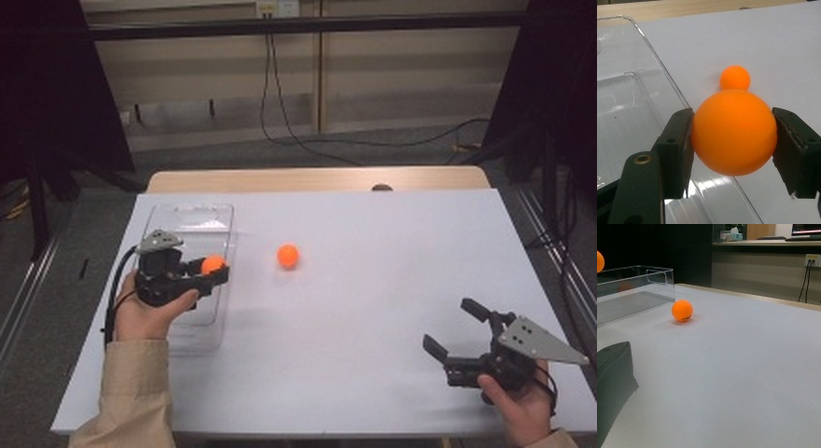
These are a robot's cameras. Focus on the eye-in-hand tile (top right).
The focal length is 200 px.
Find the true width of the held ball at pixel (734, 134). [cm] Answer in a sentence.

The held ball at pixel (734, 134) has a width of 3.3 centimeters.

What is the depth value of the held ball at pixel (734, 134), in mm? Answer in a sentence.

The distance from the camera to the held ball at pixel (734, 134) is 72 millimeters.

